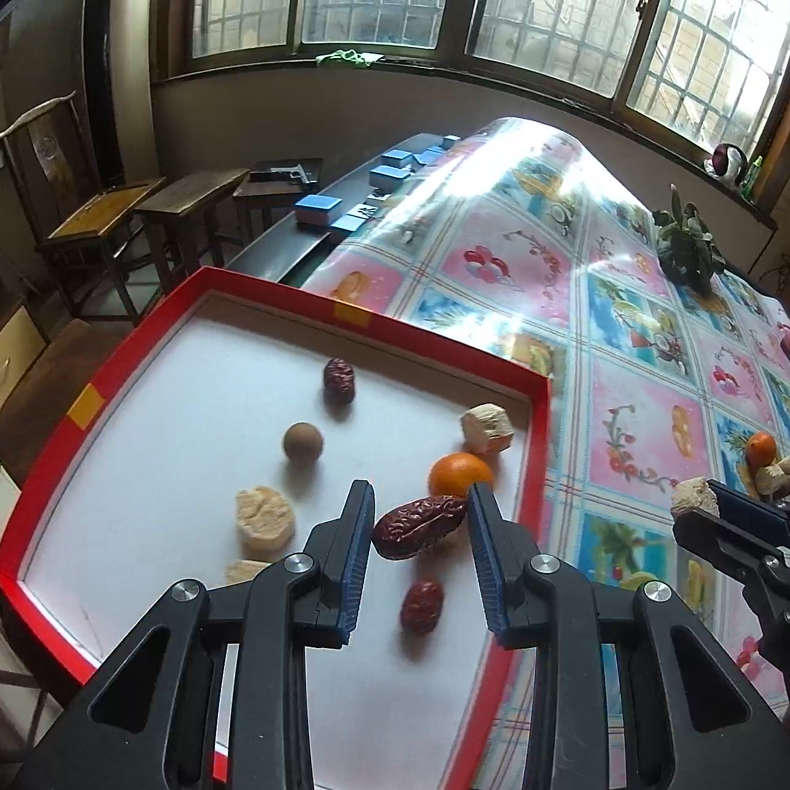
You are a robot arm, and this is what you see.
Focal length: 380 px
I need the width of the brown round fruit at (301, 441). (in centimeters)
About 2.0 cm across.
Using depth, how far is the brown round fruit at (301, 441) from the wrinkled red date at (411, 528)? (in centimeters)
Somewhere around 8.9 cm.
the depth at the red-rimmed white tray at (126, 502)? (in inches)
Roughly 6.3 in from the viewpoint.
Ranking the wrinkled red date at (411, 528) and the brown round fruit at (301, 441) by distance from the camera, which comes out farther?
The brown round fruit is the farther one.
